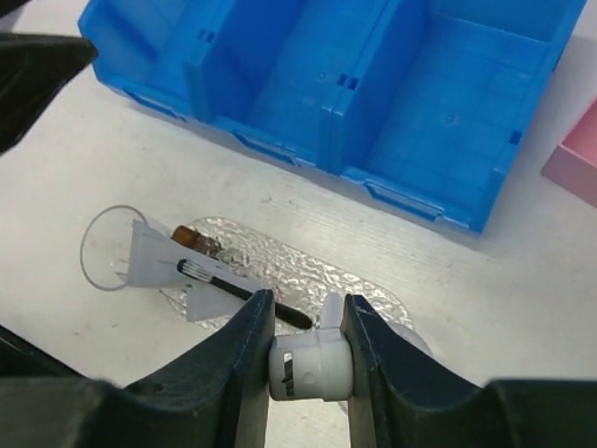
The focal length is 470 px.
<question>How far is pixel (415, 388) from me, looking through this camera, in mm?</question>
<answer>From where the picture was taken, pixel (415, 388) is about 71 mm away.</answer>
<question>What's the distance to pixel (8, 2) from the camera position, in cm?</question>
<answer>In camera coordinates, pixel (8, 2) has a depth of 28.7 cm.</answer>
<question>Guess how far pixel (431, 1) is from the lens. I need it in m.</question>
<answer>Pixel (431, 1) has a depth from the camera of 0.481 m.</answer>
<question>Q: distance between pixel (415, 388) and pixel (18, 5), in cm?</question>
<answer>The vector from pixel (415, 388) to pixel (18, 5) has a length of 33.0 cm.</answer>
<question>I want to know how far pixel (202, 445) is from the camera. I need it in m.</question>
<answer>The distance between the lens and pixel (202, 445) is 0.053 m.</answer>
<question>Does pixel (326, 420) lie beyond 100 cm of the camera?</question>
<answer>nope</answer>
